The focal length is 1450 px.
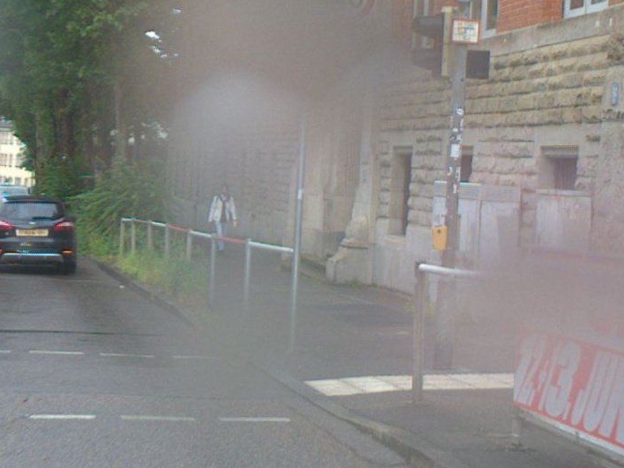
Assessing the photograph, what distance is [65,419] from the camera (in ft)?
30.9

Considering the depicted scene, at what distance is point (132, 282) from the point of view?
24807 mm

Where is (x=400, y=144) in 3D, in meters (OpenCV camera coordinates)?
(1.39, -1.36, 23.42)

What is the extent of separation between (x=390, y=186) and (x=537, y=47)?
21.5 ft

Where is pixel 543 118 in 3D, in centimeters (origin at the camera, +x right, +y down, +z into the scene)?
(266, -128, 1717)

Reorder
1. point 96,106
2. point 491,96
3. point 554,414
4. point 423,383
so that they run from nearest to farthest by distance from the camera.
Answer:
point 554,414 → point 423,383 → point 491,96 → point 96,106

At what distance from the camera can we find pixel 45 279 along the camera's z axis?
86.2 ft

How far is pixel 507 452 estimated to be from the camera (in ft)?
26.7

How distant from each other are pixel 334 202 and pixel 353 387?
1664 centimetres

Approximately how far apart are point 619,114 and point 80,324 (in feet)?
21.4

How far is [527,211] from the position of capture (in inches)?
695

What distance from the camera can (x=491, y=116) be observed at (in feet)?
62.3

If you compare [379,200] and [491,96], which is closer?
[491,96]

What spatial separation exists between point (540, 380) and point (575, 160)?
9.13 m

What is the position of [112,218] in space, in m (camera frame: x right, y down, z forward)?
(-4.96, -0.37, 35.74)

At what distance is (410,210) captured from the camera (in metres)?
22.8

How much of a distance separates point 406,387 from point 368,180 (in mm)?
13538

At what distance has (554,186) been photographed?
56.7 feet

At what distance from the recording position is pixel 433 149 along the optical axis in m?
21.5

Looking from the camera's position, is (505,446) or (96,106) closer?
(505,446)

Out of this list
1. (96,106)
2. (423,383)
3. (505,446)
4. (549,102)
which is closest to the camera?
(505,446)

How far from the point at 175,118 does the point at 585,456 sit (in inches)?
2279
